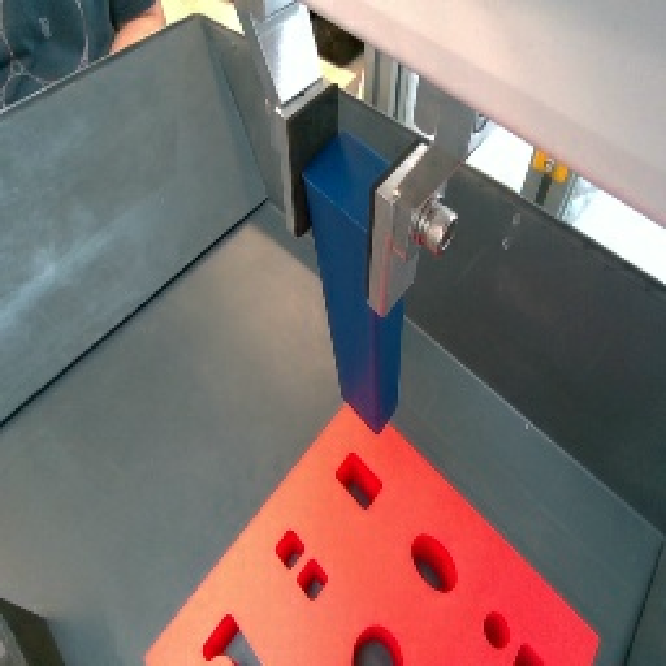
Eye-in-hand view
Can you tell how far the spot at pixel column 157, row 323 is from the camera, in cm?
48.3 centimetres

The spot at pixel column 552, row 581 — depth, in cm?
34.5 centimetres

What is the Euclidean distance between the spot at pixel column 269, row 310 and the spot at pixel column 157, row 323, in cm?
13.4 centimetres

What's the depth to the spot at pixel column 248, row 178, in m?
0.568 metres

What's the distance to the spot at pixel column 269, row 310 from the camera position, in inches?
19.2 inches

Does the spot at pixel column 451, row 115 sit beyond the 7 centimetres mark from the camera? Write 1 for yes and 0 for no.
1

